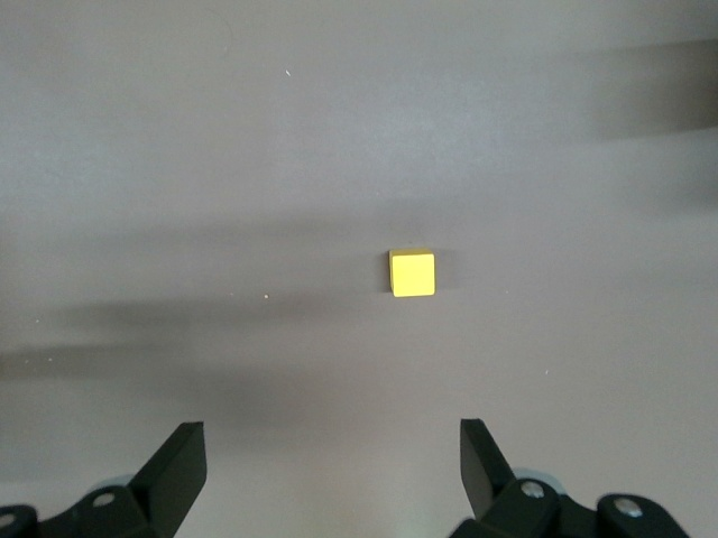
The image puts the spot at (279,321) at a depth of 57.7 centimetres.
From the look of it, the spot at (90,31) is 50.0 centimetres from the camera.
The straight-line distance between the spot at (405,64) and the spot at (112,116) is 35.7 centimetres.
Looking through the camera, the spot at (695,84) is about 51.0 centimetres away.
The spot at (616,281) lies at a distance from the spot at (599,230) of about 7.4 centimetres.
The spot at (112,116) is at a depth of 52.1 centimetres.
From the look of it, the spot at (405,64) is 50.8 centimetres from the camera.
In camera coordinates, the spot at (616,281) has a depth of 56.3 centimetres.
